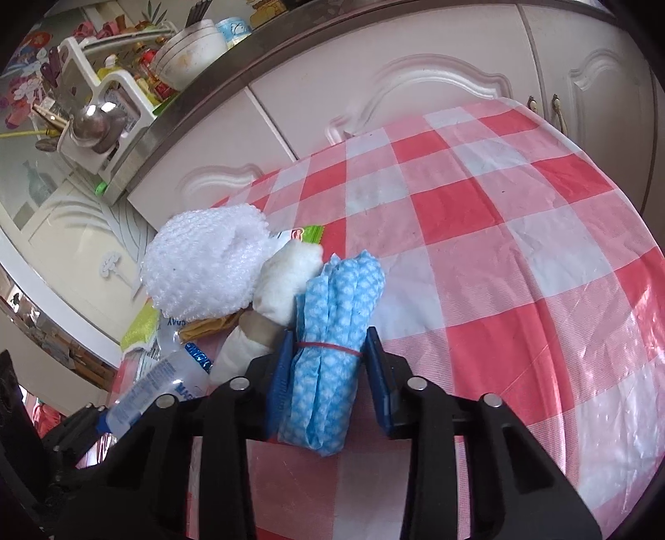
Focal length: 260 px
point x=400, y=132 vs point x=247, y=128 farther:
Point x=247, y=128.
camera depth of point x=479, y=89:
23.3 centimeters.
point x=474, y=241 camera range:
13.2 centimeters.
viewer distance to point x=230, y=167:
37.8 centimeters.
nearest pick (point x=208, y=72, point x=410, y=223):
Point x=410, y=223.
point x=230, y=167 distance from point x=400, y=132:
27.5 centimeters.
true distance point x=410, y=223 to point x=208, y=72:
32.3 centimeters.
